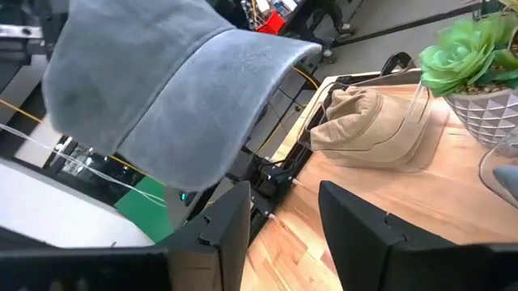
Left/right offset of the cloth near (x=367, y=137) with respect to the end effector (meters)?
right by 0.173 m

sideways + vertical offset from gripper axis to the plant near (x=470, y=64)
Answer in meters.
right by 0.209 m, then up by 0.040 m

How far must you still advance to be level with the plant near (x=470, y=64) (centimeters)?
approx. 19.4 cm

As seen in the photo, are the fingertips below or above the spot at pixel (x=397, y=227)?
above

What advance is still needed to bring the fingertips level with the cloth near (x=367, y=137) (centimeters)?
approx. 34.2 cm

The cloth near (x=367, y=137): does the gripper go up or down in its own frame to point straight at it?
down

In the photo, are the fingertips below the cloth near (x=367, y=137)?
yes

